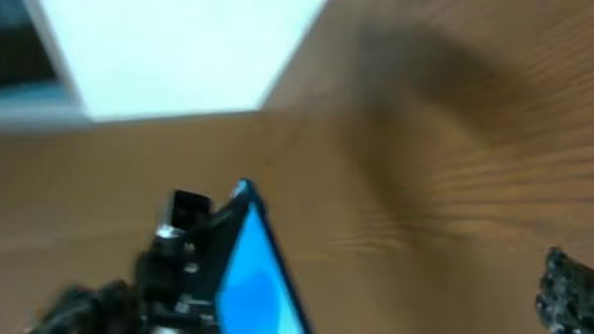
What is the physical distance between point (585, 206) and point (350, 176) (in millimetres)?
334

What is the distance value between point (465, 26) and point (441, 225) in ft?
0.61

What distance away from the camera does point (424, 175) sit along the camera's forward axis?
422mm

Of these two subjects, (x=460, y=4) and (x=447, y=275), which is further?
(x=447, y=275)

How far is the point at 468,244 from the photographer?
374 mm

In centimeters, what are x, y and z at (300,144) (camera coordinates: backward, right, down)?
(-74.5, 0.8, -4.1)

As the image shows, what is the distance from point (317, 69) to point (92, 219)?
1.673ft

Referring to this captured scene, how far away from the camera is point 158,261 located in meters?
0.34

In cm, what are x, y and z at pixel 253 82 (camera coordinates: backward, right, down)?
(-83.4, -8.3, -16.6)

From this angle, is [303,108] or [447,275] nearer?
[447,275]

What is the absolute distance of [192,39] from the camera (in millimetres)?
643

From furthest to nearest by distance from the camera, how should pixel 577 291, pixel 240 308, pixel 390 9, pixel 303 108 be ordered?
pixel 303 108 → pixel 390 9 → pixel 240 308 → pixel 577 291

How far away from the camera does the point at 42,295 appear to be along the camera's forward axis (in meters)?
0.75

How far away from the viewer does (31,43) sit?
630 millimetres

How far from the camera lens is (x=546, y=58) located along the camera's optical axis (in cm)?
27.6

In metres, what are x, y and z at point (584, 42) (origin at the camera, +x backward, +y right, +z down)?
(-0.250, 0.180, -0.078)

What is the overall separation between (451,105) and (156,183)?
66.1 cm

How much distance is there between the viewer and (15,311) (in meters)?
0.74

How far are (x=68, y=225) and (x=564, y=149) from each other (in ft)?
2.62

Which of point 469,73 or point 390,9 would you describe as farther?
point 390,9

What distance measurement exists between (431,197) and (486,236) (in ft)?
0.25

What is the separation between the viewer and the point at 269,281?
10.60 inches

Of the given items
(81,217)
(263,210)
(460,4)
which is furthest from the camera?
(81,217)
